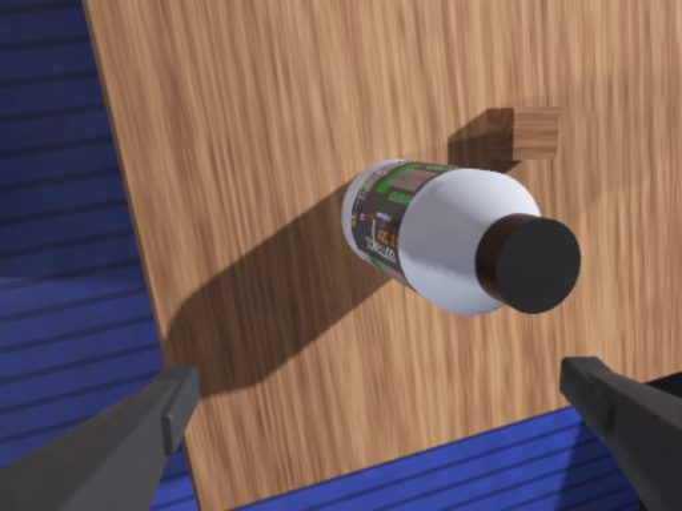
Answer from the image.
the bottle vertical offset from gripper line, gripper frame = 0.018 metres up
pixel column 115, row 12 vertical offset from gripper line, gripper frame = 0.098 metres up
the block vertical offset from gripper line, gripper frame = 0.049 metres up
pixel column 602, row 151 vertical offset from gripper line, gripper frame = 0.038 metres up
fingertip-to-bottle lateral offset = 0.031 metres to the right
the block horizontal offset from tool tip = 0.078 metres to the right
